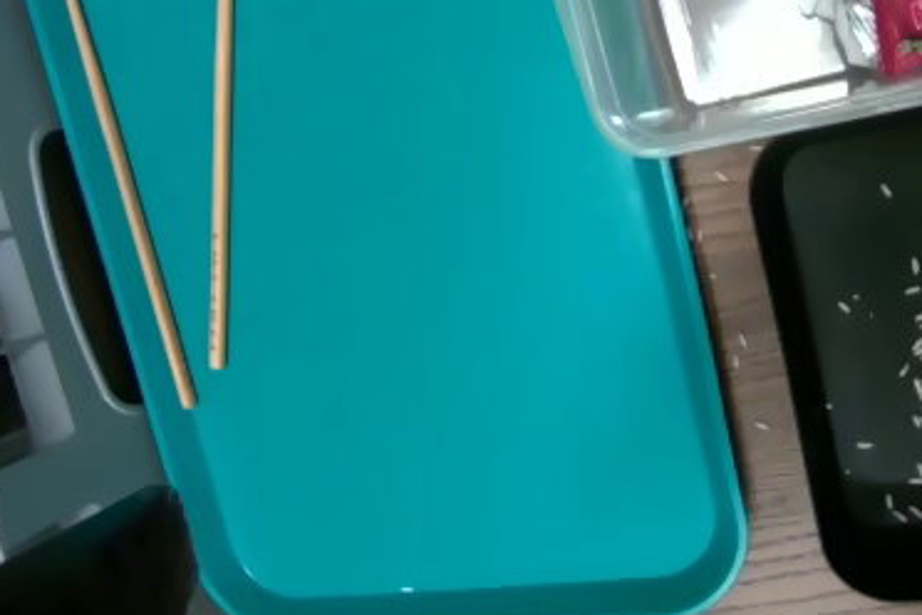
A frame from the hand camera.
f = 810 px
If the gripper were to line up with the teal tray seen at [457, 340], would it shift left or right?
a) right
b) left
b)
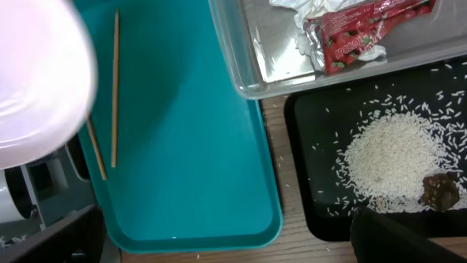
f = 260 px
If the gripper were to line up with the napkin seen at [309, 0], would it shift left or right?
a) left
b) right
b)
